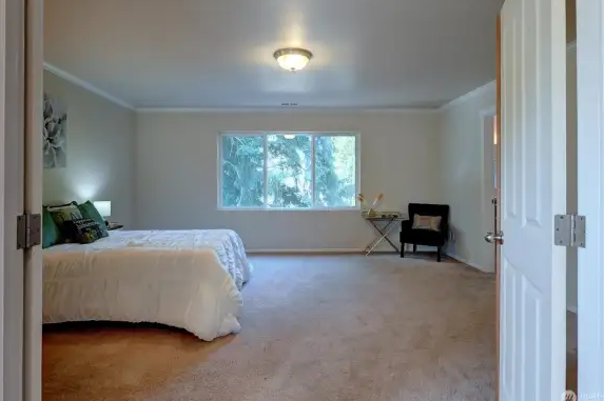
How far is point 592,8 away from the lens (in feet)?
3.28

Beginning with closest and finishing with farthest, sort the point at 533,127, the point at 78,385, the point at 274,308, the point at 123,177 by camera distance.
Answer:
the point at 533,127
the point at 78,385
the point at 274,308
the point at 123,177

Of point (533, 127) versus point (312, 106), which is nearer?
point (533, 127)

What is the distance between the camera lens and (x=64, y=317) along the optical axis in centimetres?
305

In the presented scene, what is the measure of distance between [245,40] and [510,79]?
86.6 inches

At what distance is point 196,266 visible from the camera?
3011 mm

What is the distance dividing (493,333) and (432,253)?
10.9 ft

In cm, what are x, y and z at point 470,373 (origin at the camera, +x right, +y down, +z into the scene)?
(97, 100, 238)

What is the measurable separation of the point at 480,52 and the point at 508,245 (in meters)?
2.52

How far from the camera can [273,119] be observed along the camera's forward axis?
250 inches

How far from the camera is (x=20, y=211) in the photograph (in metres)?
1.00

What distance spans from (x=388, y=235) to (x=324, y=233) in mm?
1016

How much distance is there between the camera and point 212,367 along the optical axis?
246 centimetres

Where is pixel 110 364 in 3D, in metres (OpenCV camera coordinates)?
(-1.17, 1.00, 2.51)

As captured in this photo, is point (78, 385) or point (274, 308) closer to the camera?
point (78, 385)

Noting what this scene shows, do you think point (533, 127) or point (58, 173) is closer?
point (533, 127)

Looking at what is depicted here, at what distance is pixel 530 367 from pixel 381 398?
935 mm

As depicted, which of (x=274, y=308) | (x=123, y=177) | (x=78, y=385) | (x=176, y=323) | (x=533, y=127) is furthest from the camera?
(x=123, y=177)

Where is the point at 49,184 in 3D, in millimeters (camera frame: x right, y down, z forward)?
(-2476, -156, 3981)

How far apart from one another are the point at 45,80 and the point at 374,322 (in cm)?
380

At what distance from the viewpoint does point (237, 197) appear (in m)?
6.48

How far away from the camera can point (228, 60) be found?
12.3ft

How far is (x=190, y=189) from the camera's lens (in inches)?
251
